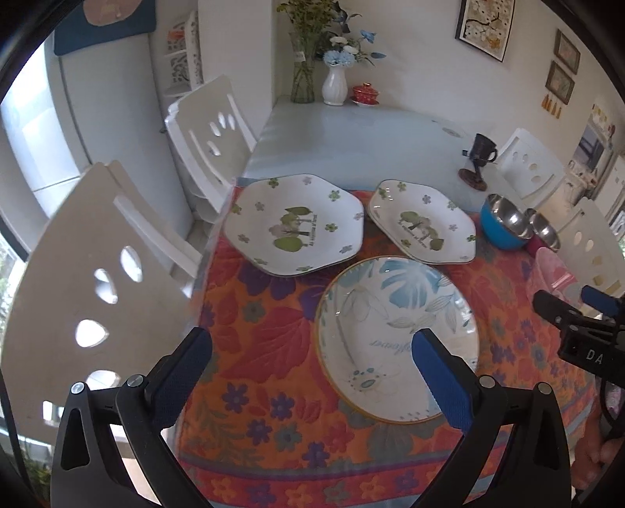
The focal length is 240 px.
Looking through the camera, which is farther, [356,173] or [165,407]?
[356,173]

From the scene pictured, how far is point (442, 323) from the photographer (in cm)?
26.2

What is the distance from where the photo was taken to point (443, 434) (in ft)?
0.602

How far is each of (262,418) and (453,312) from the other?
25.7 centimetres

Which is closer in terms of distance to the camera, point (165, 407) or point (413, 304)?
point (165, 407)

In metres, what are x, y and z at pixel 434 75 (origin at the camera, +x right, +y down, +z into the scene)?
(0.524, -0.778, 0.676)

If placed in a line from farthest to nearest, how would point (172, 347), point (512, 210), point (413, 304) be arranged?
point (512, 210)
point (172, 347)
point (413, 304)

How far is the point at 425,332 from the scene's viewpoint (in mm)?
99

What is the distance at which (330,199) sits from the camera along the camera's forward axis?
368 millimetres

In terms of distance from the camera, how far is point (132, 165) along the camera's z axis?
710 millimetres

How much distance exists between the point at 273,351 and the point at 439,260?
0.835 ft

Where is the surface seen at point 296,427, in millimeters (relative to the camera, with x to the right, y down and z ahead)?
(-14, 165, 195)

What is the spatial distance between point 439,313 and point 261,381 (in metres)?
0.228

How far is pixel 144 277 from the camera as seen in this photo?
298 mm

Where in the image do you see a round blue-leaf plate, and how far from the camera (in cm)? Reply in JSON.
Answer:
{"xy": [391, 313], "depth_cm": 27.1}

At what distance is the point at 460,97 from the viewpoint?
2.410 feet

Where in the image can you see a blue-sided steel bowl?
(504, 223)

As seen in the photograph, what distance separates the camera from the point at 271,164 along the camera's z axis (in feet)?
1.552

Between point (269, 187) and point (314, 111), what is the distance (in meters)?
0.511
